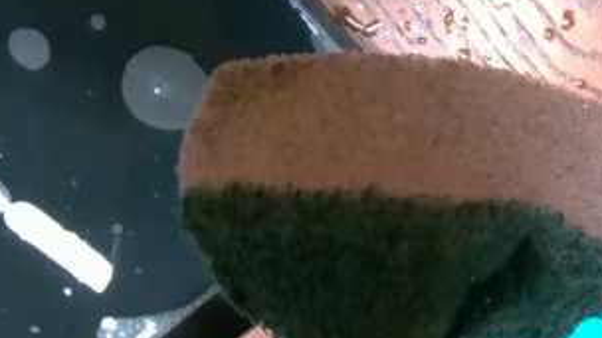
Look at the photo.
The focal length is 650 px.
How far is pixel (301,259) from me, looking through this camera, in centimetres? About 6.8cm from the camera.
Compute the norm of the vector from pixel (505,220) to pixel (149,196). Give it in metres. They're about 0.217m apart.
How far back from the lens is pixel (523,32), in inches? Looks like 9.7in.
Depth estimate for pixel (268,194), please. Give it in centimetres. Approximately 6.7cm.
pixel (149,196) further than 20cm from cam Yes
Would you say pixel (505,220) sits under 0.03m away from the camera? No
